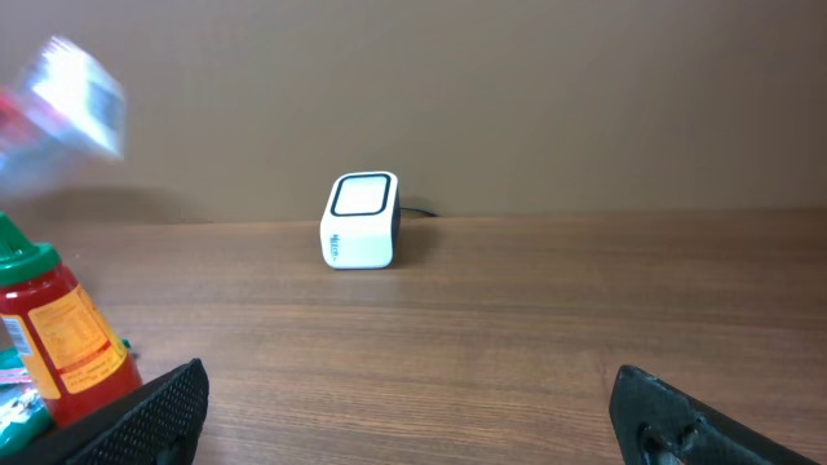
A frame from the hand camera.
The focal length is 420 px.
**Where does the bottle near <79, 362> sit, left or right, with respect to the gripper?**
Pretty sure it's left.

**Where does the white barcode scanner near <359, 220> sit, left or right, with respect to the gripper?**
Pretty sure it's left.

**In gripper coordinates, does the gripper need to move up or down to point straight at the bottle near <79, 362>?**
In the end effector's frame, pointing straight at the bottle near <79, 362> requires the gripper to move down.

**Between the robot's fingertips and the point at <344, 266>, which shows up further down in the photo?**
The robot's fingertips are further down in the photo.

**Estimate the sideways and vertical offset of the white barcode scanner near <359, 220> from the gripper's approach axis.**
Move 6.3 centimetres to the left and 12.9 centimetres down.

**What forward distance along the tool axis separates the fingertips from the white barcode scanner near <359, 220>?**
Estimated 39.7 centimetres.

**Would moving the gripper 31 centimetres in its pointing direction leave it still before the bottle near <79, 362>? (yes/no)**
No.

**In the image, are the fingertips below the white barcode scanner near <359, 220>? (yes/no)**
Yes.

